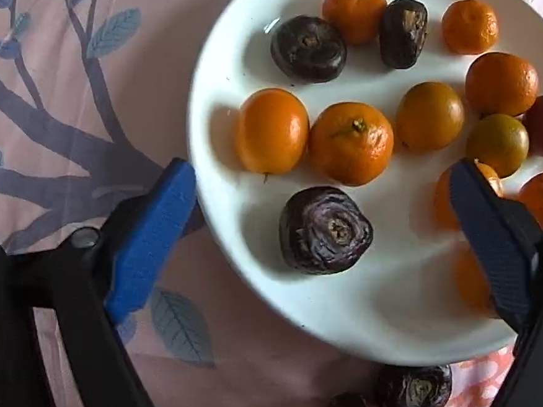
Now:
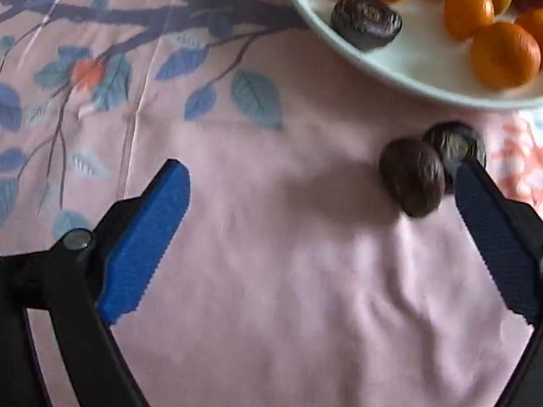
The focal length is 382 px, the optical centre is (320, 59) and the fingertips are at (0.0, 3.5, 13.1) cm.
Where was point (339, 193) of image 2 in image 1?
out of view
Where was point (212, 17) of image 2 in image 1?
[119, 200]
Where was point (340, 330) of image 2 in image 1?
out of view
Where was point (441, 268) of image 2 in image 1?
out of view
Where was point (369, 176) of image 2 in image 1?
out of view
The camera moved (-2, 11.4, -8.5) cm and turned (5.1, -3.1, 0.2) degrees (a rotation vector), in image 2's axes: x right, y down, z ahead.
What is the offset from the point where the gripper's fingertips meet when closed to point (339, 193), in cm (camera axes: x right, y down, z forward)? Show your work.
In image 1: out of view, so can't triangulate
Depth ≈ 18.4 cm
Right of the camera ≈ 0.9 cm
Down from the camera ≈ 6.8 cm
From the fingertips = (right, down, depth) - fingertips = (0.9, 6.8, 18.4) - (0.0, 3.5, 13.1) = (0.9, 3.3, 5.3) cm
Would the fingertips close on that exact spot? no
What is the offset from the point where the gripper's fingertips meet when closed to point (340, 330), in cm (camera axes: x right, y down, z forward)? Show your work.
In image 1: out of view, so can't triangulate
Depth ≈ 14.1 cm
Right of the camera ≈ 0.9 cm
Down from the camera ≈ 12.3 cm
From the fingertips = (right, down, depth) - fingertips = (0.9, 12.3, 14.1) - (0.0, 3.5, 13.1) = (0.9, 8.8, 1.0) cm
Would the fingertips close on that exact spot? no
